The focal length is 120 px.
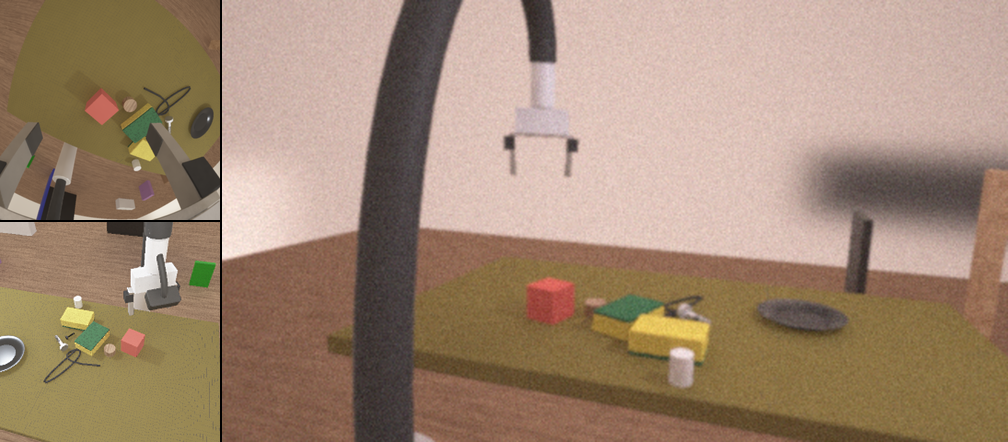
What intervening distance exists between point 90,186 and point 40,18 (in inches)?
100.44

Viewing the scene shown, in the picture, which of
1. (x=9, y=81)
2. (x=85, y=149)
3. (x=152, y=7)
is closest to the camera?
(x=152, y=7)

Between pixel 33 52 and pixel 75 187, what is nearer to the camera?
pixel 33 52

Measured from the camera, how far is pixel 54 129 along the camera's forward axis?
0.355 metres

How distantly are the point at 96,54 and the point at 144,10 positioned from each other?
0.191 meters

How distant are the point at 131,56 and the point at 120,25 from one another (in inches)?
3.48

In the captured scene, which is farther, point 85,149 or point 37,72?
point 85,149

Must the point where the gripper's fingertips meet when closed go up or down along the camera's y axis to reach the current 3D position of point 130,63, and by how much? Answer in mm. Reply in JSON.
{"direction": "up", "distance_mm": 138}

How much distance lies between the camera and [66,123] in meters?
0.348

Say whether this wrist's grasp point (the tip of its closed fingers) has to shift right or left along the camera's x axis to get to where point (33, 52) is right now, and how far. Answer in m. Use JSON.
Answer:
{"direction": "left", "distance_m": 0.193}

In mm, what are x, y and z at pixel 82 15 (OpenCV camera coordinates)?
(-62, -241, 227)

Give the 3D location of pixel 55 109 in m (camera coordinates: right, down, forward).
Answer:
(-0.161, -0.002, 0.325)

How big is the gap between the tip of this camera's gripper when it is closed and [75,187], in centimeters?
262.8

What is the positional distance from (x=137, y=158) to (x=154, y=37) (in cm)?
43.3

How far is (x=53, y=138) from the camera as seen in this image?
1448mm

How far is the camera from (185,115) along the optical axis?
1.262 ft

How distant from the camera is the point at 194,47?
0.282 meters

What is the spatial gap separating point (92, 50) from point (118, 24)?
0.326ft

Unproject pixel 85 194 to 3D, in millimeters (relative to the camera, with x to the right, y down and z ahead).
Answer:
(-519, 1972, 2197)

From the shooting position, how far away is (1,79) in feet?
3.336

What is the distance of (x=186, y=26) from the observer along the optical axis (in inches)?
39.18

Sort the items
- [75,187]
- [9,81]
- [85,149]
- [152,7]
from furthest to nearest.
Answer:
[75,187]
[9,81]
[85,149]
[152,7]

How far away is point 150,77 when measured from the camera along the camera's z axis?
0.314 m

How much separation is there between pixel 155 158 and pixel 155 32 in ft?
1.555

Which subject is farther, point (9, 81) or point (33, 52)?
point (9, 81)

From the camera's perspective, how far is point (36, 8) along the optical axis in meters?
0.755

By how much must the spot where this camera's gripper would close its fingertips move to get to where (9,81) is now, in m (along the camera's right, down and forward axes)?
(-1.211, -0.373, 0.966)
